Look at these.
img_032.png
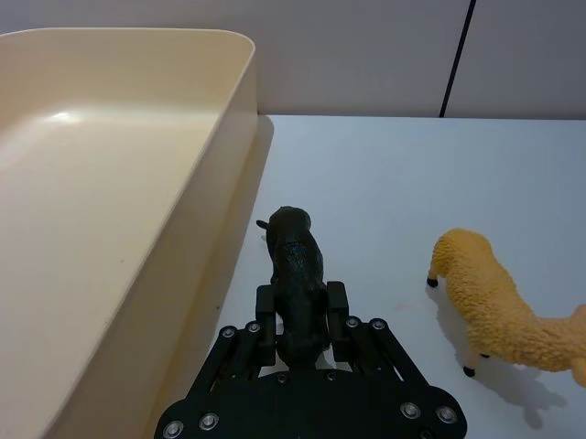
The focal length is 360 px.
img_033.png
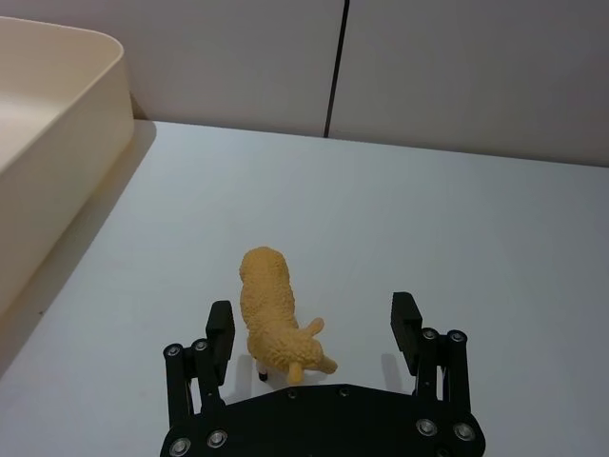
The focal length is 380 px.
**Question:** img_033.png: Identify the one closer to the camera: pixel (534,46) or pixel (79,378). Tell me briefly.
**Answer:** pixel (79,378)

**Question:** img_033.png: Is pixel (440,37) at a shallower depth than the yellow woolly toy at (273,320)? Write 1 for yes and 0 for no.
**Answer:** 0

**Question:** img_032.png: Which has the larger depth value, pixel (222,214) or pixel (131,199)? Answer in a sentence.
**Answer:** I'd go with pixel (131,199).

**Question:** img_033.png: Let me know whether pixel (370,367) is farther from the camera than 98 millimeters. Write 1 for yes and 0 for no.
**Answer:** 1

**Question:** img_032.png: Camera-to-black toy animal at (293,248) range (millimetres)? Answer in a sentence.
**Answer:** Its depth is about 174 millimeters.

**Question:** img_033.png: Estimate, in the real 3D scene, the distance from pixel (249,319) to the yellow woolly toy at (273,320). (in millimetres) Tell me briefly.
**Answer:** Just about 14 millimeters.

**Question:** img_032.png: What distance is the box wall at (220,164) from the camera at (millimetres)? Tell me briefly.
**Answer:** About 208 millimeters.

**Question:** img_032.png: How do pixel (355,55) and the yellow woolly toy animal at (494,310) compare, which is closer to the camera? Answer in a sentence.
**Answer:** The yellow woolly toy animal at (494,310) is closest.

